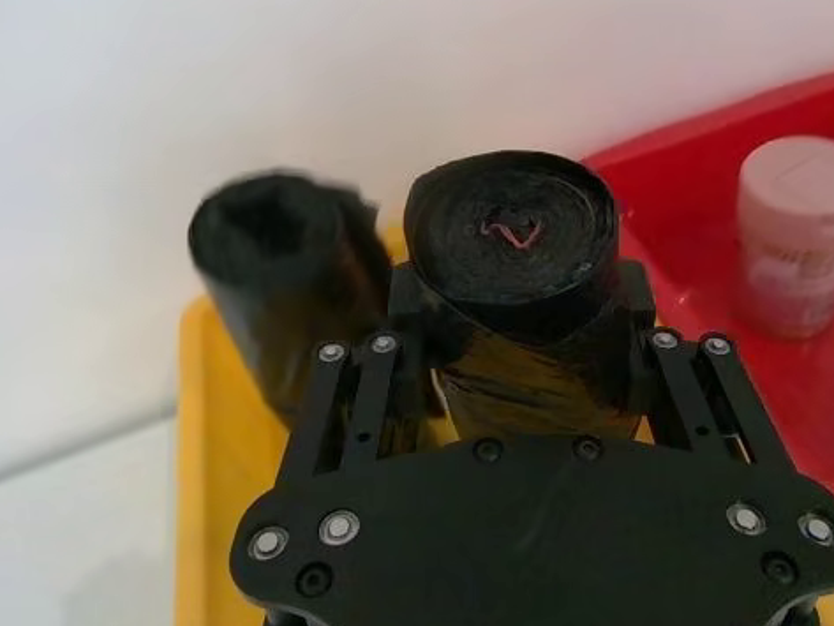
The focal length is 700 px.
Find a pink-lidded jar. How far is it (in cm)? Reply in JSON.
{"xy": [804, 184], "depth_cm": 28.6}
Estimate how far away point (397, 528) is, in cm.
10.7
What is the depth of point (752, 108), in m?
0.356
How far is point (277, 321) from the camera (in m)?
0.185
